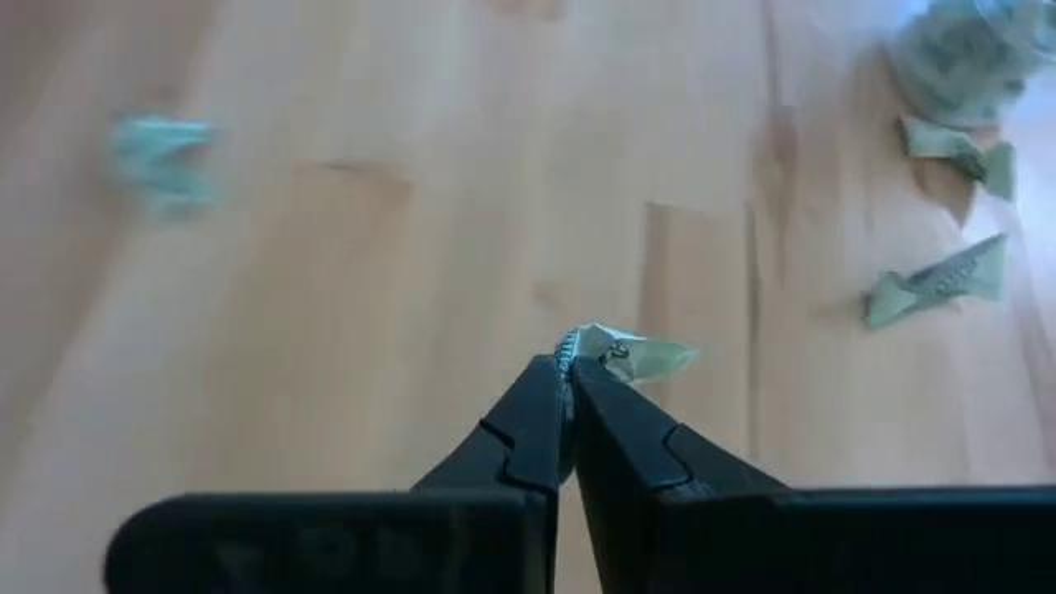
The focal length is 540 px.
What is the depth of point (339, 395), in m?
0.172
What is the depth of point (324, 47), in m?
0.214
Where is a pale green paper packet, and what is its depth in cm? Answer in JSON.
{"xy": [933, 141], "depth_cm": 24.3}
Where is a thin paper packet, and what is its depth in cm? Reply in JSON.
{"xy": [155, 139], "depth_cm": 17.7}
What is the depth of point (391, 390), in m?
0.175
